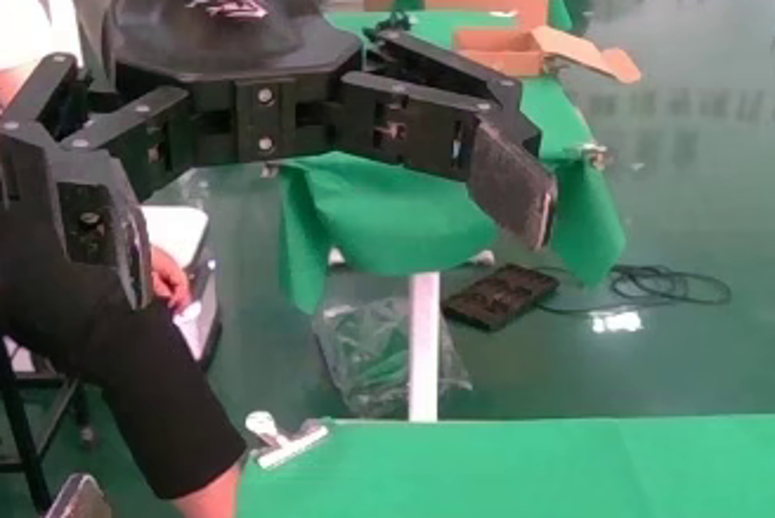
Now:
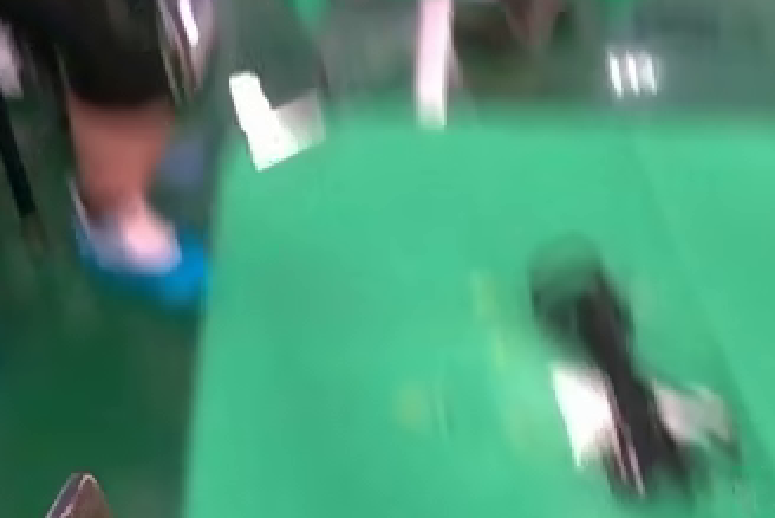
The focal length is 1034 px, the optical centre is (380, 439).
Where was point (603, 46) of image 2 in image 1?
[581, 306]
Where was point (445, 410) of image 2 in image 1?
out of view
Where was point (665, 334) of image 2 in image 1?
out of view
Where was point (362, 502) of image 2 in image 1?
out of view
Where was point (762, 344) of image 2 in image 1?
out of view
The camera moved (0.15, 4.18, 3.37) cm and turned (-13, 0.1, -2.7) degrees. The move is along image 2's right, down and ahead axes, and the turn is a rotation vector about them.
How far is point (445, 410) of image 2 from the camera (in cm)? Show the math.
In image 1: out of view, so can't triangulate
Depth ≈ 65.3 cm
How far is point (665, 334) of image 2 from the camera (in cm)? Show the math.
In image 1: out of view, so can't triangulate
Depth ≈ 71.0 cm
